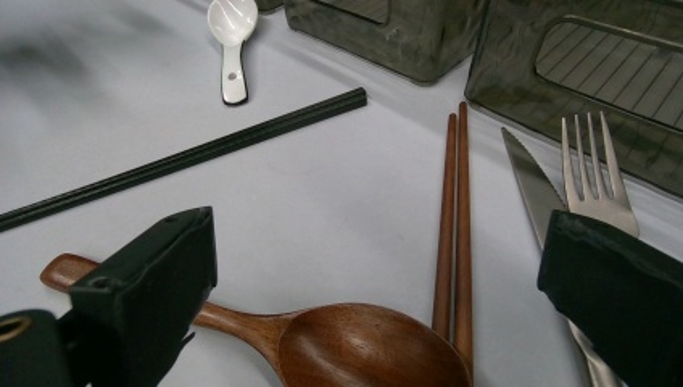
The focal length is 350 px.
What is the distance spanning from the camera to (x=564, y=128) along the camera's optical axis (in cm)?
16.7

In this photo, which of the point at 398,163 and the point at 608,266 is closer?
the point at 608,266

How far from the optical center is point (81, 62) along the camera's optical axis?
0.972 ft

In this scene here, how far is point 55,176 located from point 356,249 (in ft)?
0.61

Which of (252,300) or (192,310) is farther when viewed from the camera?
(252,300)

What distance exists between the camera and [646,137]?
0.15 metres

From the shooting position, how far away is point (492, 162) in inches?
7.28

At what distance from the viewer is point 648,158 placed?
15.8 centimetres

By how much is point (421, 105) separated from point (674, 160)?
12.3 cm

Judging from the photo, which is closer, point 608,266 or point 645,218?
point 608,266

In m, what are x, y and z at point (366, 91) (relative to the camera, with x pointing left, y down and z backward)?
(-0.017, -0.068, -0.233)

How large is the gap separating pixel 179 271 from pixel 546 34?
17.8cm

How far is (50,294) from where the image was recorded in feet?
0.52

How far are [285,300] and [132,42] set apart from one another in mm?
291

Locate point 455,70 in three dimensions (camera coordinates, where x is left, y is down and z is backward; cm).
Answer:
(-7.8, -8.4, -23.9)

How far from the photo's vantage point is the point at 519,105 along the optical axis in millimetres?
188

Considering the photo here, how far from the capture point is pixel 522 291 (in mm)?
140

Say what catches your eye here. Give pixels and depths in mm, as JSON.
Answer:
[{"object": "knife", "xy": [527, 186], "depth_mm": 171}, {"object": "fork", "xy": [596, 186], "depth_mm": 161}, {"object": "brown wooden spoon", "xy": [361, 345], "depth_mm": 127}]
